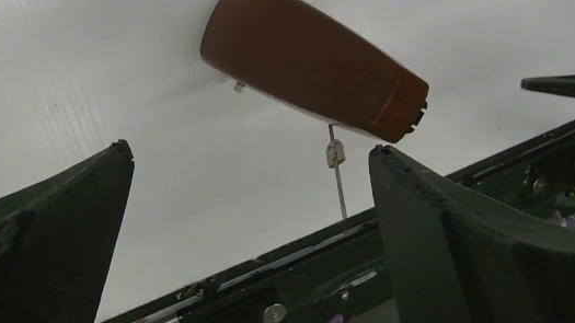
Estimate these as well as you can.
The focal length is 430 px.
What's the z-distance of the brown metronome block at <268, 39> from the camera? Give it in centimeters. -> 28.9
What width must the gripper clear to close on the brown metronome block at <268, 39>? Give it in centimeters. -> 5.8
